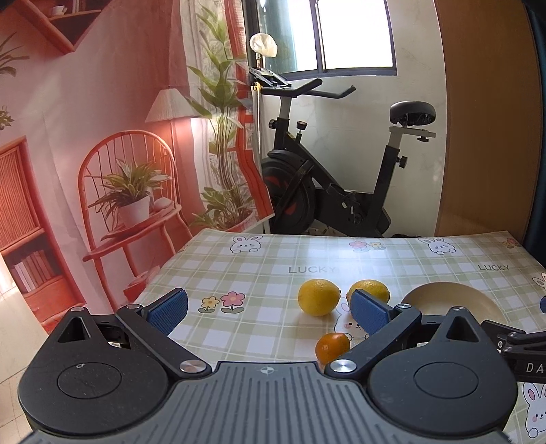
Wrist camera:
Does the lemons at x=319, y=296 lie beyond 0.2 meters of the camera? yes
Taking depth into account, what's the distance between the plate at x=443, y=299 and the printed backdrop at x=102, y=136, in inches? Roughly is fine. Estimated: 37 inches.
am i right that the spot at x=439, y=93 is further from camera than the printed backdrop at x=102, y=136 yes
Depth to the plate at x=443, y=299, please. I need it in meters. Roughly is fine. That's 0.33 meters.
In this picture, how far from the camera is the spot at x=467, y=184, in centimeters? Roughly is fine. The camera is 54 centimeters from the spot at x=467, y=184.
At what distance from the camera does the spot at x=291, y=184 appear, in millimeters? Close to 1255 millimeters.
